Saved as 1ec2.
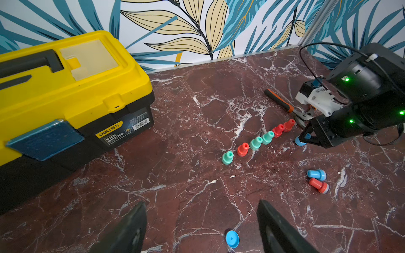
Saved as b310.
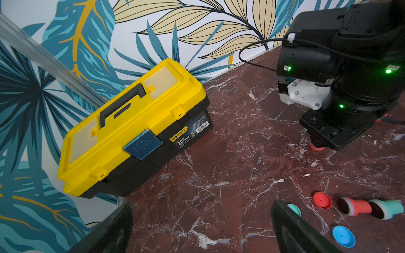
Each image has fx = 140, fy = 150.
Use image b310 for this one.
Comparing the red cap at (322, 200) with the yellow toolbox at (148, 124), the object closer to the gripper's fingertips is the yellow toolbox.
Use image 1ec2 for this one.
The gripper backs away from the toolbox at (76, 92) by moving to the right.
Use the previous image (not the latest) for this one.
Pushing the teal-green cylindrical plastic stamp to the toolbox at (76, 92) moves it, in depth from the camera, closer
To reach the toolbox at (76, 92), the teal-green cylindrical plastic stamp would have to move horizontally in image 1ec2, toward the left.
